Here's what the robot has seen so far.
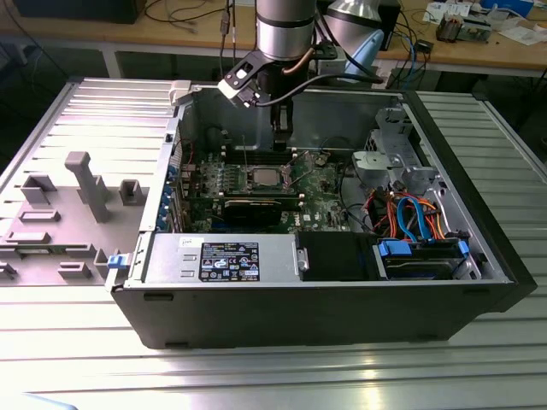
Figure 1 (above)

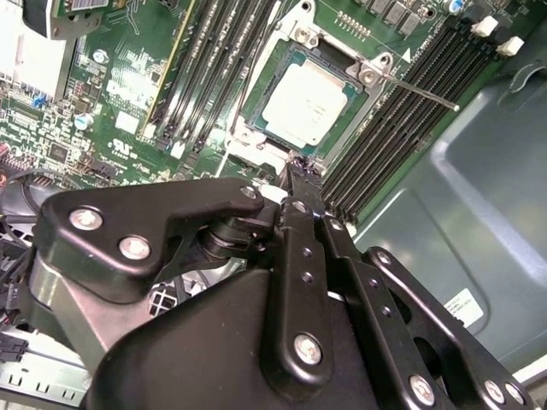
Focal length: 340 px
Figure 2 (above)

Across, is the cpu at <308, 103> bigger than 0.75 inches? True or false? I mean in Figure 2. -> True.
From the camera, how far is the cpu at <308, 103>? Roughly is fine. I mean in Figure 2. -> It's 8 inches away.
